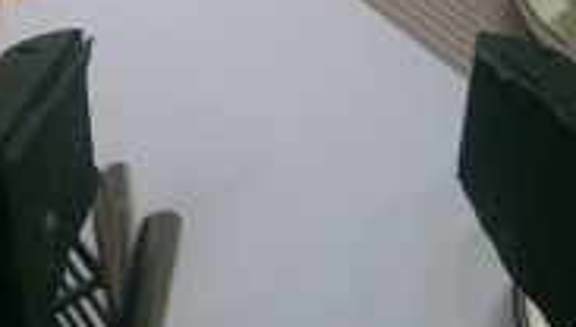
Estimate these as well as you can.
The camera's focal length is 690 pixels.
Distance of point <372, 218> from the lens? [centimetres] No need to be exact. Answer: Roughly 36 centimetres from the viewpoint.
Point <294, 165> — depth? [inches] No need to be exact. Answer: Somewhere near 15 inches.
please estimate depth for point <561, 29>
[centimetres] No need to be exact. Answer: Estimated at 49 centimetres.
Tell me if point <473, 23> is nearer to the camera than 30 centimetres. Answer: Nope.
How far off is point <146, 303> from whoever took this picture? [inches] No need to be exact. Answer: The depth is 6 inches.
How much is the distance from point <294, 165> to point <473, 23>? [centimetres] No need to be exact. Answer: ~20 centimetres
